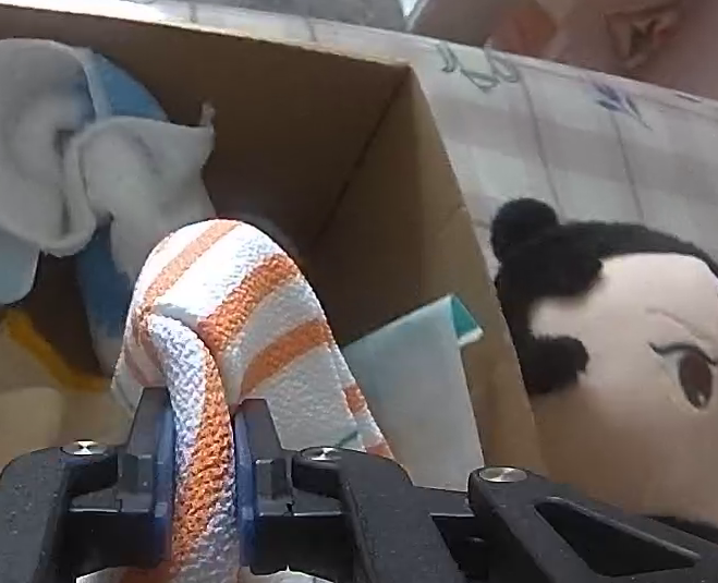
What's the depth to pixel x=717, y=523?
27.5cm

What depth would a depth sensor at the camera report for pixel x=303, y=184?
33.6cm

What's the camera depth reading for pixel x=535, y=519?
9.1cm

Out of pixel x=600, y=177 and pixel x=235, y=344, which one is the farther away?
pixel x=600, y=177

Which is farther from the spot the photo was taken from, pixel x=608, y=121 or pixel x=213, y=20?
pixel x=608, y=121

What distance separates pixel x=235, y=344 from pixel x=213, y=20?
36.1cm

Measure pixel x=717, y=523 to pixel x=608, y=121, straight line.
33.0cm

